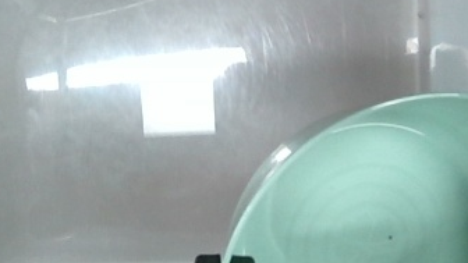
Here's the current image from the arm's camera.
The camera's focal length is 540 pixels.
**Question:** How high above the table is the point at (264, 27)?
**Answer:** about 0.0 inches

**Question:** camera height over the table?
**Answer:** about 13.0 inches

